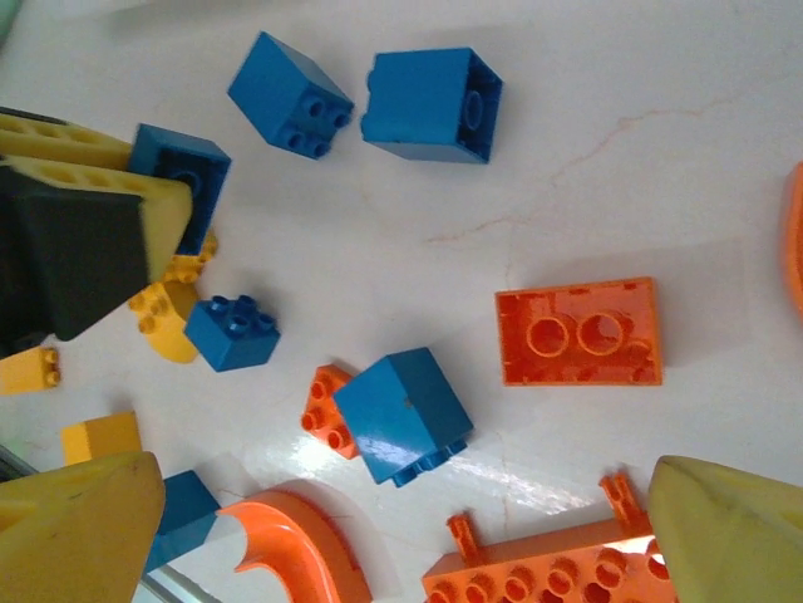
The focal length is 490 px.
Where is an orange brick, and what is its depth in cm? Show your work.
Location: (590, 333)
Endpoints: (501, 344), (657, 330)
Size in pixels = sqrt((657 - 501)^2 + (344 - 330)^2) = 157 px
Actual size: about 4.7 cm
Depth = focal length * actual size / size in pixels = 490 * 4.7 / 157 = 14.7 cm
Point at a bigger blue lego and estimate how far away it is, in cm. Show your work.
Location: (408, 421)
Endpoints: (375, 364), (432, 469)
Size in pixels = sqrt((432 - 375)^2 + (469 - 364)^2) = 119 px
Actual size: about 4.2 cm
Depth = focal length * actual size / size in pixels = 490 * 4.2 / 119 = 17.3 cm
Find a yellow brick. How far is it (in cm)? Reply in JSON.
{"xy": [113, 434], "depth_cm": 30.6}
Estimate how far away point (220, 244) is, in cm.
27.1
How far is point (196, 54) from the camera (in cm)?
27.9
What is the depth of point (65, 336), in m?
0.17
